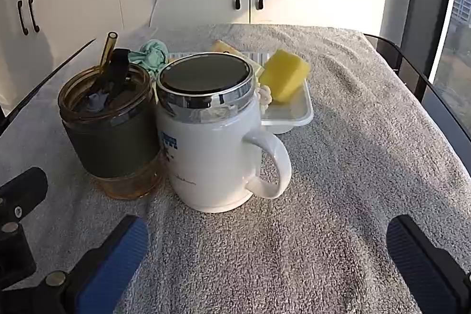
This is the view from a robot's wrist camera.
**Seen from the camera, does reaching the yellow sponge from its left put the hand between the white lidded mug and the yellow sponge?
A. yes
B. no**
A

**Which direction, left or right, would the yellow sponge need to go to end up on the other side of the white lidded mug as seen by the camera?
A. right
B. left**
B

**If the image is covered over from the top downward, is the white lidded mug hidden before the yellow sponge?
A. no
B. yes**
A

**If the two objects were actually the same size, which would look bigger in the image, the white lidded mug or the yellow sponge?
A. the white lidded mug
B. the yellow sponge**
A

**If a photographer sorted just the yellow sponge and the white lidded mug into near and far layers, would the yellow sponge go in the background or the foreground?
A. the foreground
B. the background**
B

